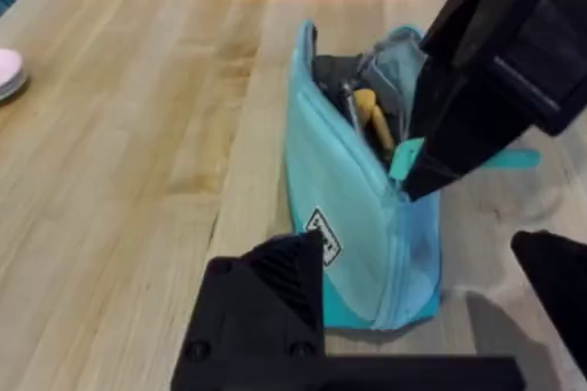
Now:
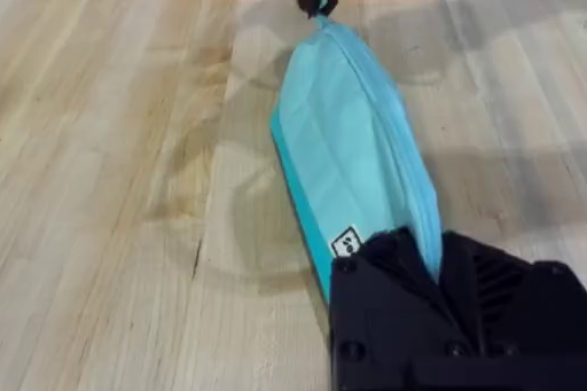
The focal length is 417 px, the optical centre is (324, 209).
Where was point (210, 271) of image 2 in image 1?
[224, 243]
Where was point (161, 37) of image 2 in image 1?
[191, 32]
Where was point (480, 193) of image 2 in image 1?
[483, 190]
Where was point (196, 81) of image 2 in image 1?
[221, 74]
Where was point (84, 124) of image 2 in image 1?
[114, 105]
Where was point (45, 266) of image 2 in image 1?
[71, 228]
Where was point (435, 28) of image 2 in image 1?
hidden
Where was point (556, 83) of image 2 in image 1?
hidden
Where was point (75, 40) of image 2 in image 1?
[110, 30]
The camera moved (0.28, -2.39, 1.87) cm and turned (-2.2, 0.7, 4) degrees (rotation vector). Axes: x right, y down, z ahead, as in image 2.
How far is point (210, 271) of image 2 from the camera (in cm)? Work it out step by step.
In image 1: (224, 243)
Lens distortion: small
Without the rotation = (224, 243) rotated by (2.2, -0.7, -4) degrees = (221, 234)
Parallax in y = 234 - 271 = -37 px
Pixels from centre = 234 - 209 = 25 px
Depth = (focal length × move down - pixels from centre × move ahead) / parallax = (417 × (-2.39) - 25 × 1.87) / (-37) = (-996.63 - 46.75) / (-37) = -1043.38 / (-37) = 28.2 cm
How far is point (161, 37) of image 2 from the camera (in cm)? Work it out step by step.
In image 1: (191, 32)
Lens distortion: small
Without the rotation = (191, 32) rotated by (2.2, -0.7, -4) degrees = (170, 22)
Parallax in y = 22 - 37 = -15 px
Pixels from centre = 22 - 209 = -187 px
Depth = (focal length × move down - pixels from centre × move ahead) / parallax = (417 × (-2.39) - (-187) × 1.87) / (-15) = (-996.63 - (-349.69)) / (-15) = -646.94 / (-15) = 43.1 cm
